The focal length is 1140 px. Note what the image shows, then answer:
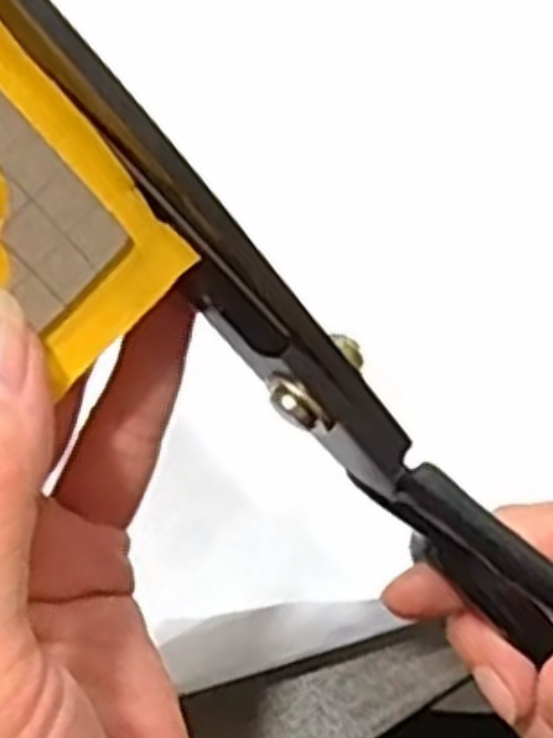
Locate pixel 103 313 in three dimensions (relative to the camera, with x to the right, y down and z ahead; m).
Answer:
(-0.030, -0.009, 0.200)

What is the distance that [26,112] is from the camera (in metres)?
0.188

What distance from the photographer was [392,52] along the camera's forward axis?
52.1 cm

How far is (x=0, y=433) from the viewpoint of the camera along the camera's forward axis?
0.175 m

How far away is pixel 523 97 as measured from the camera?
0.528m

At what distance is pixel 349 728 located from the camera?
34.7 cm

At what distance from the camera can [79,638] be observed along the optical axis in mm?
216

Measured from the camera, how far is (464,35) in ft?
1.721

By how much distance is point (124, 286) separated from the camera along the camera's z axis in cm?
20.1

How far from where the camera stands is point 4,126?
0.187 meters

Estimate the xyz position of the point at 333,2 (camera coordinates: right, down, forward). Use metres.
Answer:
(0.024, -0.156, 0.514)

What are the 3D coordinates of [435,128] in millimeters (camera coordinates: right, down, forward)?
(70, -106, 527)
